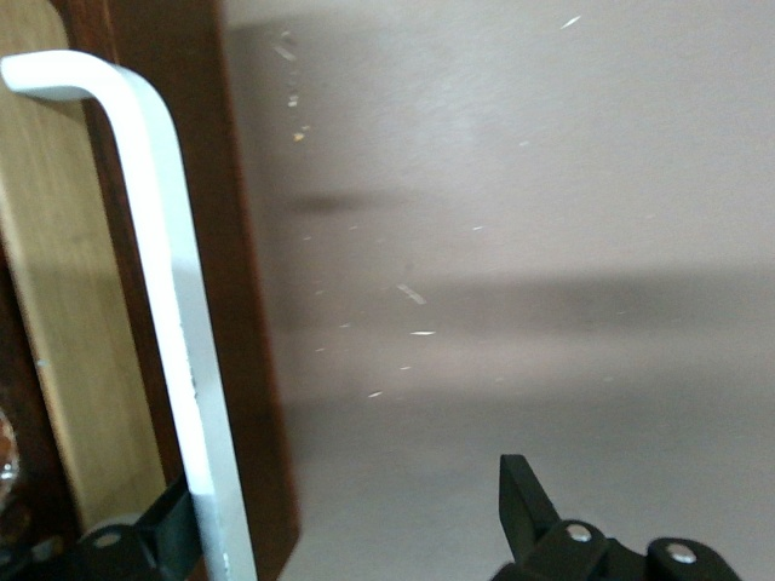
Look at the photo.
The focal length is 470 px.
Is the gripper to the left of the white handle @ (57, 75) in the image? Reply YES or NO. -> NO
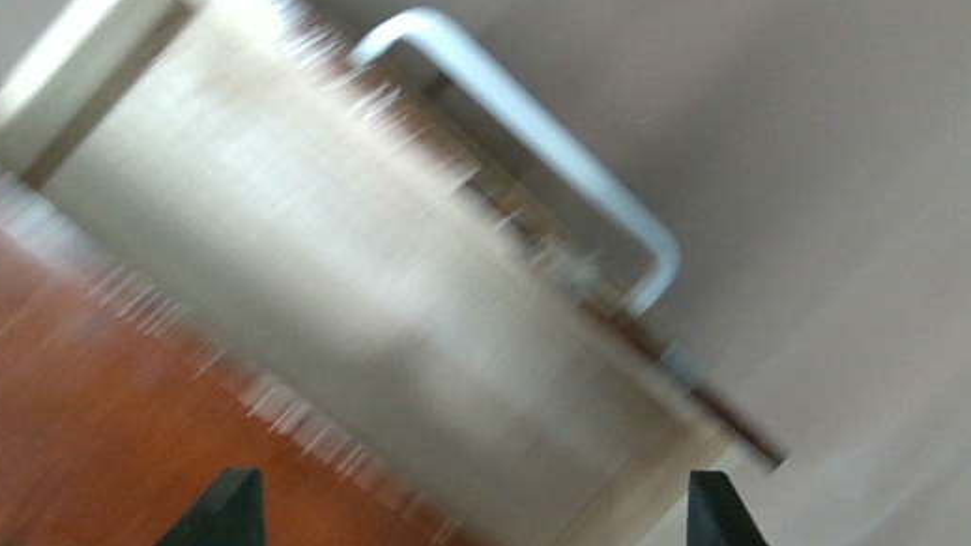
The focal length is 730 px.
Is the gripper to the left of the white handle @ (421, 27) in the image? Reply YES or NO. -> NO
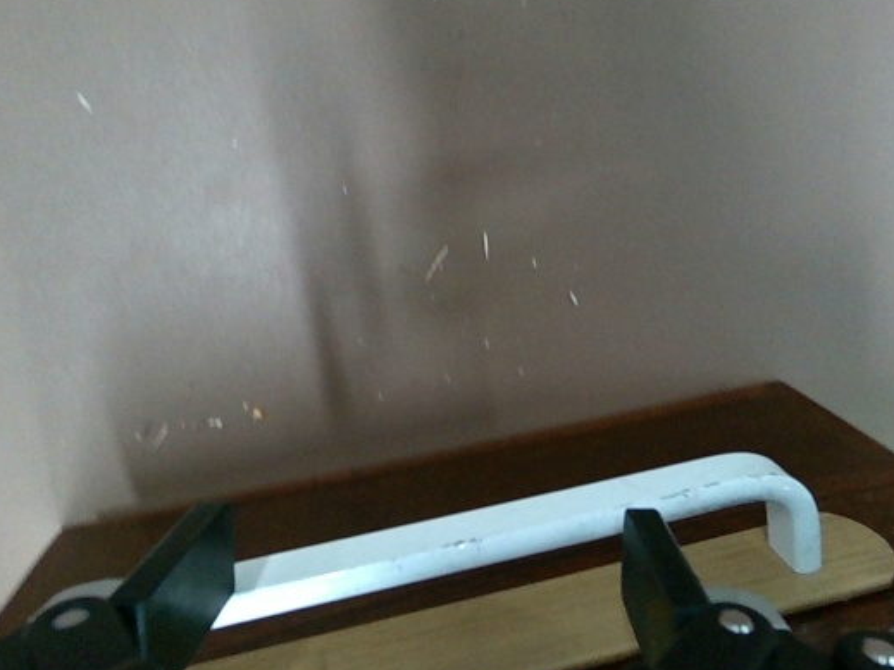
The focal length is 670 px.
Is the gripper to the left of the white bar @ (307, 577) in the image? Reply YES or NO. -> NO
